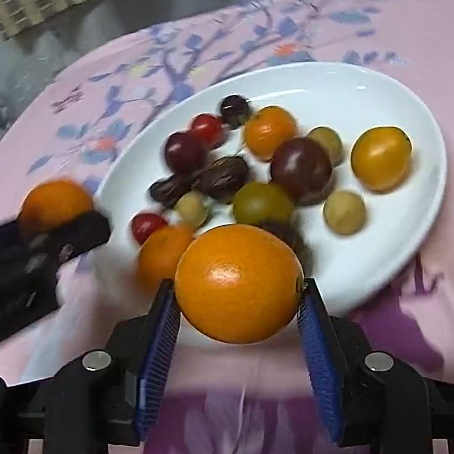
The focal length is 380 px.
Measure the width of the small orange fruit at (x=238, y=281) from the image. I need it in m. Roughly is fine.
Around 0.04 m across.
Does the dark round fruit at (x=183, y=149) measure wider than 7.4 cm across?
no
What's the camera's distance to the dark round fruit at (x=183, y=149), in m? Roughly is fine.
Somewhere near 0.29 m.
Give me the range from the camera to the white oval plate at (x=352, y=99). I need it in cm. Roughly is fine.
Roughly 29 cm.
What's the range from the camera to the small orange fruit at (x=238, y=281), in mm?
It's 105 mm away.
